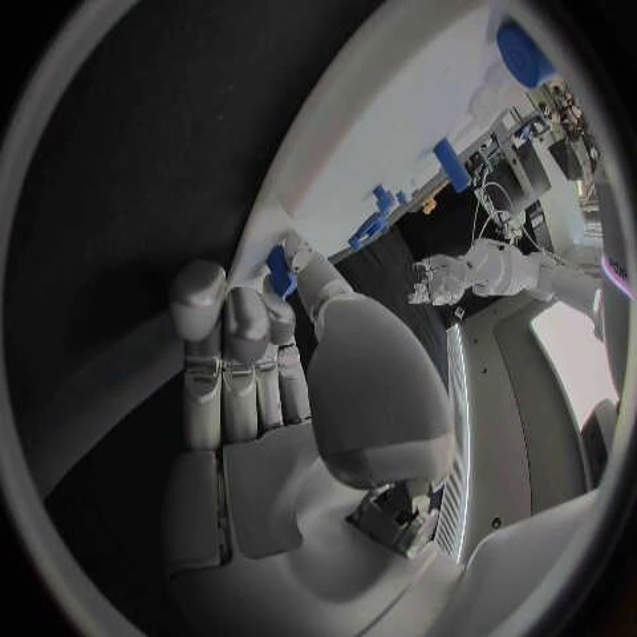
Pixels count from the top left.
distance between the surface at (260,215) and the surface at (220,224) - 19 mm
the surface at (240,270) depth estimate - 113 mm
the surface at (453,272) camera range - 310 mm
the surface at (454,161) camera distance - 93 mm
